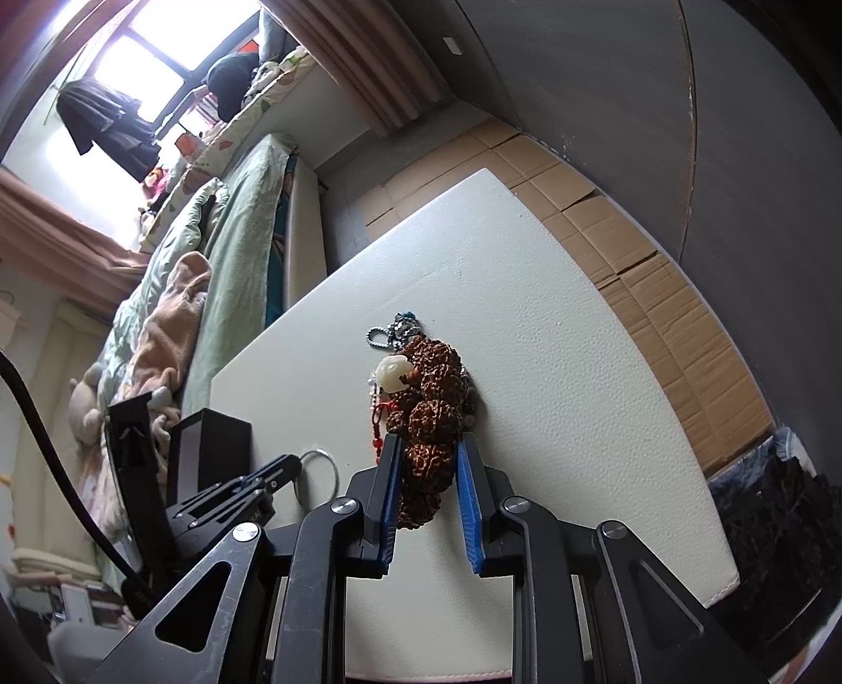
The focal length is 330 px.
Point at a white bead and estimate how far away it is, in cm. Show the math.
Location: (393, 366)
Endpoints: (387, 392), (399, 355)
Span in the image = √((399 − 387)² + (392 − 355)²) = 39 px
Actual span ≈ 1.8 cm
Depth = focal length × actual span ÷ span in the image = 330 × 1.8 ÷ 39 = 15.2 cm
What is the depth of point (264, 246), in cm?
69.9
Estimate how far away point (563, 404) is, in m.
0.162
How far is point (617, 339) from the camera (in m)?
0.156
